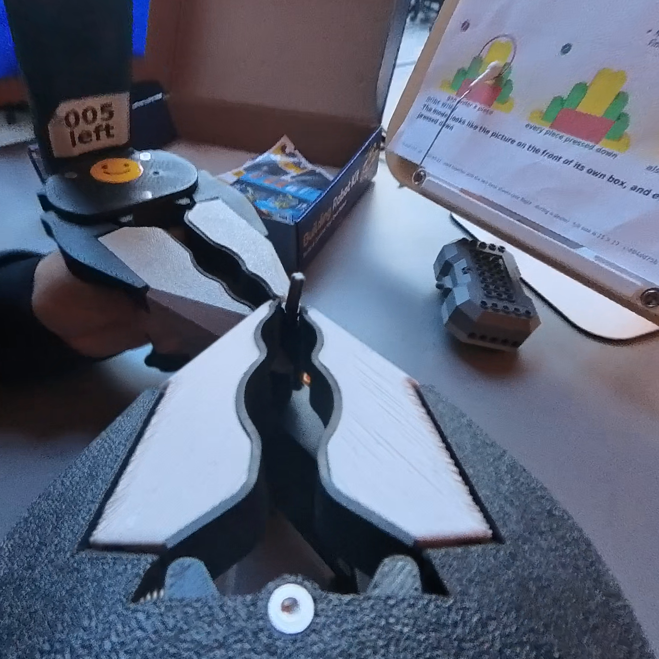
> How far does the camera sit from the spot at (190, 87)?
Around 558 mm.
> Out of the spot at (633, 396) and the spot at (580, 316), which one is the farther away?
The spot at (580, 316) is farther.
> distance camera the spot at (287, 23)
It's 503 mm away.
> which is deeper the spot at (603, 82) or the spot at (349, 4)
The spot at (349, 4) is the farther one.
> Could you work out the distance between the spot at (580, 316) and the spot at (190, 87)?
That's roughly 549 mm.
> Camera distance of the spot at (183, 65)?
That's 555 mm.
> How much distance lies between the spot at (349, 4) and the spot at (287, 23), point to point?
I get 78 mm.
